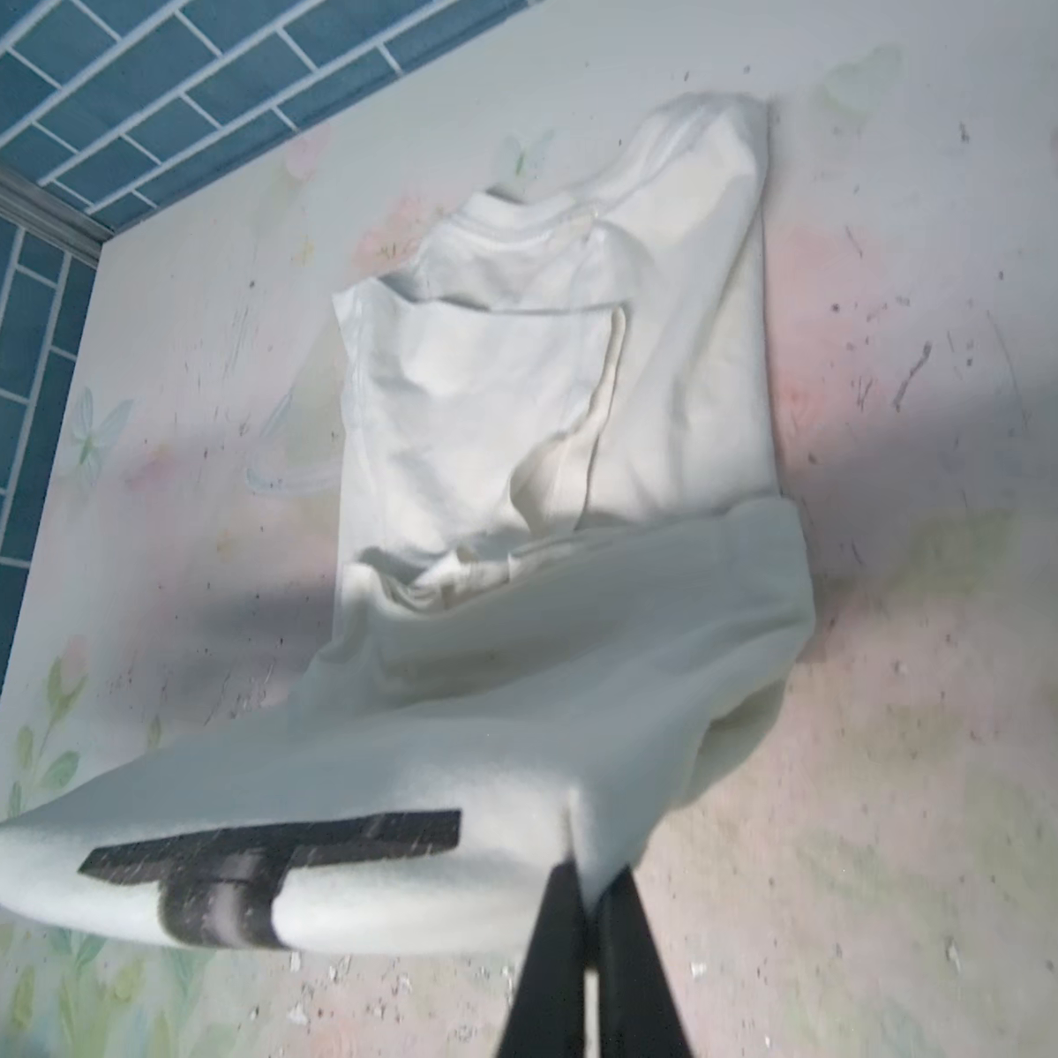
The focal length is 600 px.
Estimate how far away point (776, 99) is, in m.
0.306
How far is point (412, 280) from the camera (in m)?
0.392
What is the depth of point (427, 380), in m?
0.363
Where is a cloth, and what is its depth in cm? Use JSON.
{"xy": [496, 636], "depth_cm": 29.1}
